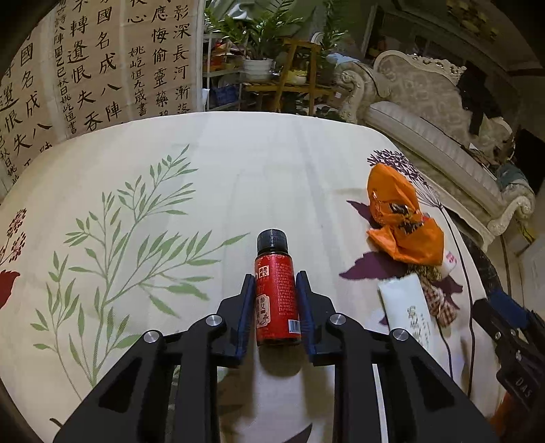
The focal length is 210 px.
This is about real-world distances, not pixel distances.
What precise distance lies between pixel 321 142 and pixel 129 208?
23.6 cm

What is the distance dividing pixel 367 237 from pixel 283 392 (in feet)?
0.44

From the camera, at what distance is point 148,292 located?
0.368 feet

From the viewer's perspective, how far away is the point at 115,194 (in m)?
0.16

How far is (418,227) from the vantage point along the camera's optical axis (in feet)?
0.40

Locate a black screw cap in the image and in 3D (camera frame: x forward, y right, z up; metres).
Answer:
(272,241), at (0.126, -0.001, -0.008)

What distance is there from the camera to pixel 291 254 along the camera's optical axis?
14.6 centimetres

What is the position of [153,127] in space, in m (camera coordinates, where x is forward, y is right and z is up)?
(0.247, -0.182, 0.152)

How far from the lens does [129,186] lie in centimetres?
16.8

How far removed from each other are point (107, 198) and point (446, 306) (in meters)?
0.32

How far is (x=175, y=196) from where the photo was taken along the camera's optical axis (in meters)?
0.17

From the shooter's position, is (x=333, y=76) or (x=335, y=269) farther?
(x=333, y=76)

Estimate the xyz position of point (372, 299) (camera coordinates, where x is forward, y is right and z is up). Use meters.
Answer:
(0.129, 0.068, -0.049)

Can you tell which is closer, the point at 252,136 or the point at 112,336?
the point at 112,336

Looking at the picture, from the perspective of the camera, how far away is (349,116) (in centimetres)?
130.7

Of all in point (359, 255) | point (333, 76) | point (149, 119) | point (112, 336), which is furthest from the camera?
point (333, 76)

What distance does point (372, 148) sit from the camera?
0.893 feet

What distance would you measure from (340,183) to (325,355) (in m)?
0.18
